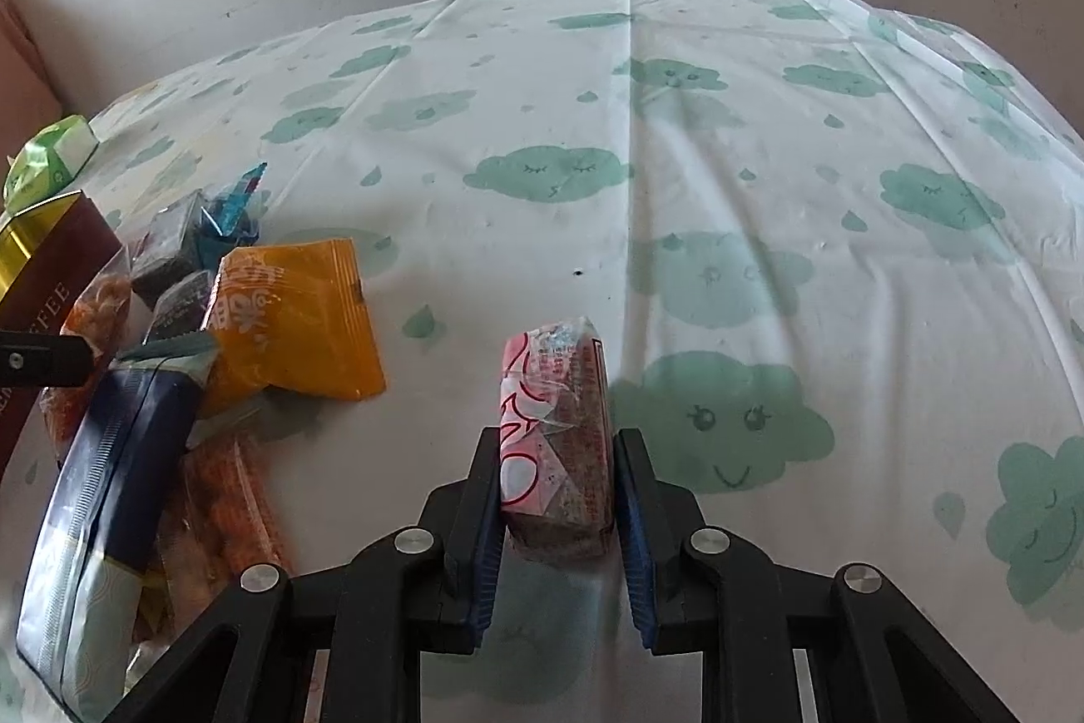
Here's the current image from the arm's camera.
The real-world length of the pink packet @ x=553, y=376 comes to approximately 0.053 m.
A grasp on the pink packet @ x=553, y=376 requires a jaw opening of about 0.022 m.
